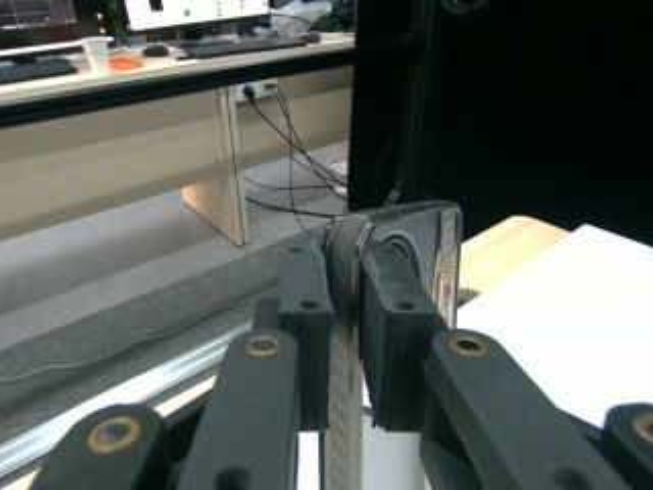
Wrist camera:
Prompt: Which of point [172, 160] and point [278, 197] is at the front, depth-wise?
Response: point [172, 160]

Prompt: Which of point [476, 352] and point [178, 341] is at the front, depth-wise?
Response: point [476, 352]

Prompt: camera to point [141, 160] distance pls
Response: ~4.8 ft

Prompt: Where along the depth axis is point [105, 192], counting from the camera?
Response: ~4.8 ft

Prompt: Depth estimate for point [43, 299], please.
Response: ~5.2 ft

